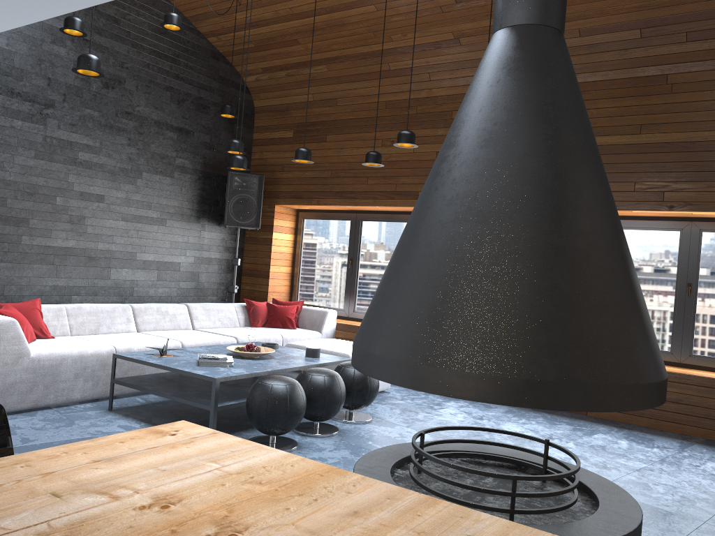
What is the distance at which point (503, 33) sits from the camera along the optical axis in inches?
94.1

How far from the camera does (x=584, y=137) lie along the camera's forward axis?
225 centimetres

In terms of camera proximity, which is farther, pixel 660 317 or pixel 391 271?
pixel 660 317

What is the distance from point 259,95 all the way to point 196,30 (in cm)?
117

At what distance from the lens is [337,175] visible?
25.0ft

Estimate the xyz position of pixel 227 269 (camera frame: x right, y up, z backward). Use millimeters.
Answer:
(-1724, -40, -8243)

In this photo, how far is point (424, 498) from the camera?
141 cm

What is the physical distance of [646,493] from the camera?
3.77 metres

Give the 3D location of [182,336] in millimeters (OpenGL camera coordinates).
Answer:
(-1648, -660, -5834)

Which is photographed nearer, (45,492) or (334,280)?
(45,492)

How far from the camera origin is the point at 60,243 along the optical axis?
6289 millimetres

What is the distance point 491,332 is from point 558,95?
3.05 ft

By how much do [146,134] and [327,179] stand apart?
2.17 m

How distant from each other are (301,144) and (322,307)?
2148 millimetres

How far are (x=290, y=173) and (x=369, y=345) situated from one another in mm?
6084

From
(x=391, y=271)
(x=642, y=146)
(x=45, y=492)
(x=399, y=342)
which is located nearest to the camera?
(x=45, y=492)

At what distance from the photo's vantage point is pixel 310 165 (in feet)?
25.9

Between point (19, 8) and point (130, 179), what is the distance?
4344 mm

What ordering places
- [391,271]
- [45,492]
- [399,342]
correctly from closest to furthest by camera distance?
[45,492] < [399,342] < [391,271]

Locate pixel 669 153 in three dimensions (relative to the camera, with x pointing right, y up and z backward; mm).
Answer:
(2808, 1023, -5578)

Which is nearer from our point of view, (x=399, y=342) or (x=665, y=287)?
(x=399, y=342)

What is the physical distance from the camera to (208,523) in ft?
3.91

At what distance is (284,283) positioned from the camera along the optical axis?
27.7ft
